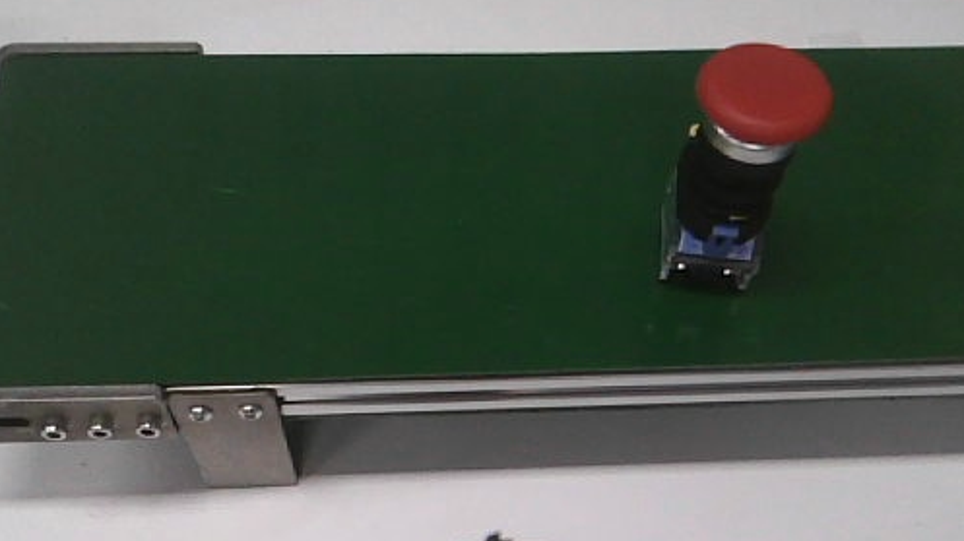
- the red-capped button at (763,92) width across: 39 mm.
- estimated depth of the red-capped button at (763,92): 284 mm.
